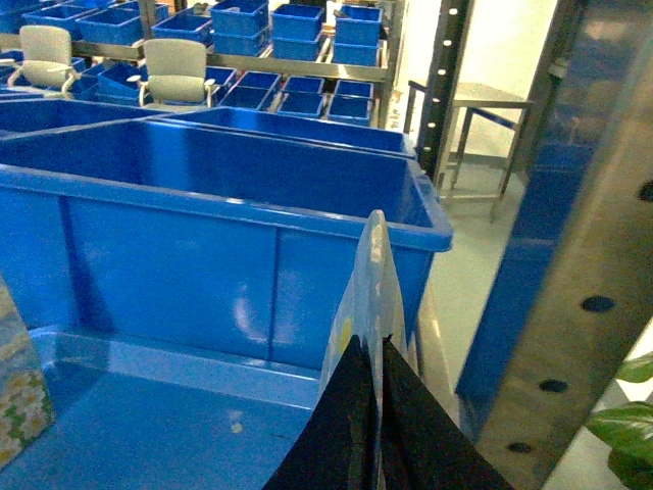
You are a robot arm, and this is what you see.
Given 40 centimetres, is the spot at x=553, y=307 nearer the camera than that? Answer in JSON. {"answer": true}
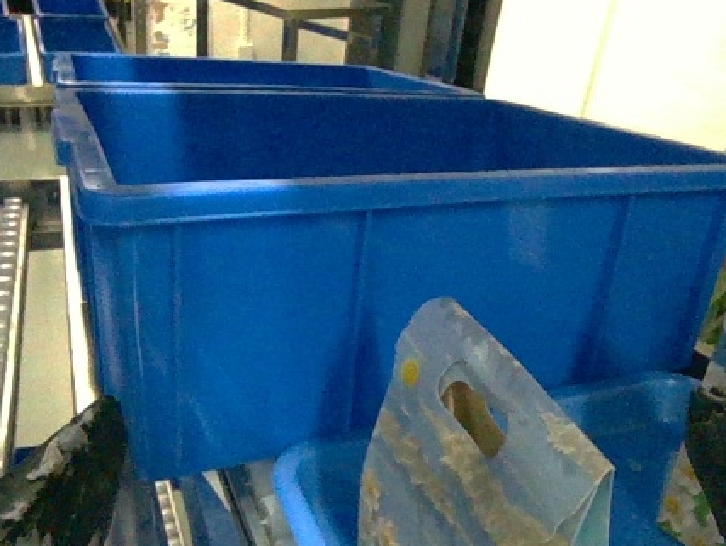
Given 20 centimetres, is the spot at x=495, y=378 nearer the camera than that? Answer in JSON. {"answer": false}
